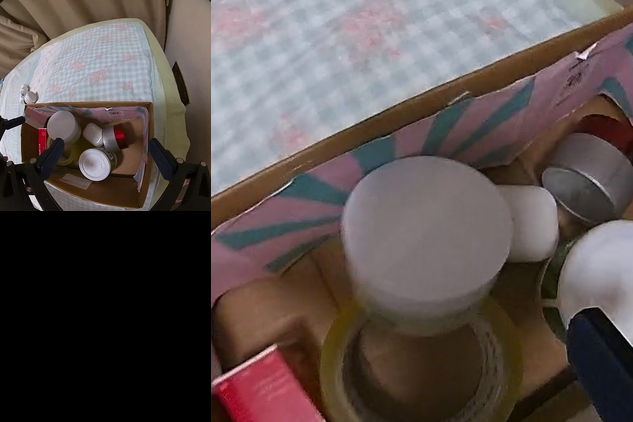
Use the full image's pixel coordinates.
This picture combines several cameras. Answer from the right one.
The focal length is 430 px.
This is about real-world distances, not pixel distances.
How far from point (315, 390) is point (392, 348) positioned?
0.047m

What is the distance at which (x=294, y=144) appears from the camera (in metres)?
0.242

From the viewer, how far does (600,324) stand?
0.323 feet

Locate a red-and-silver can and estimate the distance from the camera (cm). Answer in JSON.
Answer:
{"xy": [594, 173], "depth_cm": 21.1}

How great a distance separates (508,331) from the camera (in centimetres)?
20.5

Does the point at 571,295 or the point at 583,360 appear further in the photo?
the point at 571,295

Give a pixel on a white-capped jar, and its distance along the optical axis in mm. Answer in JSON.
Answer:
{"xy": [625, 284], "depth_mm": 187}

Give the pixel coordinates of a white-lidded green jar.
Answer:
(427, 236)

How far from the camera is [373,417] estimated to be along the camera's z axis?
202 millimetres

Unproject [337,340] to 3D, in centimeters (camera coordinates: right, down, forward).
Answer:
(-4.1, 6.4, 20.1)

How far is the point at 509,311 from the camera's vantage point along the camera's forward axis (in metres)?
0.236

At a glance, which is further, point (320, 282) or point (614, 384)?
point (320, 282)

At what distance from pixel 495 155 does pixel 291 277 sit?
5.33 inches

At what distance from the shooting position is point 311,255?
0.239 meters

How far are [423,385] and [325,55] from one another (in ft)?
0.684

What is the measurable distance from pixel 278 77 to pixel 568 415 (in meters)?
0.262

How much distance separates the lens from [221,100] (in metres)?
0.250

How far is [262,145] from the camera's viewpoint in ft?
0.790

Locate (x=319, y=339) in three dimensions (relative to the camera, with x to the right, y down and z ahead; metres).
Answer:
(-0.056, 0.072, 0.225)
